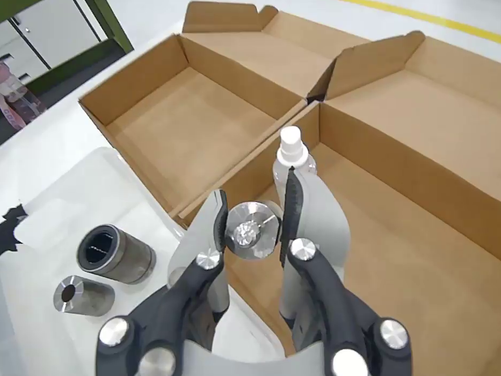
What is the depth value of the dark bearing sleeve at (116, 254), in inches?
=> Roughly 10.1 inches
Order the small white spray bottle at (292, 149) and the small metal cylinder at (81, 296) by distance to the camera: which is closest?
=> The small white spray bottle
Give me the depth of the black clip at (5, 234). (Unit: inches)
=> Roughly 10.5 inches
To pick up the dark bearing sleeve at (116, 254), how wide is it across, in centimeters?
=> Roughly 5.3 centimeters
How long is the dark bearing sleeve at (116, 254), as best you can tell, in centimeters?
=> Roughly 8.2 centimeters
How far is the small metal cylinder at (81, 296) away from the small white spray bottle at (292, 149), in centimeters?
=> Roughly 26.4 centimeters
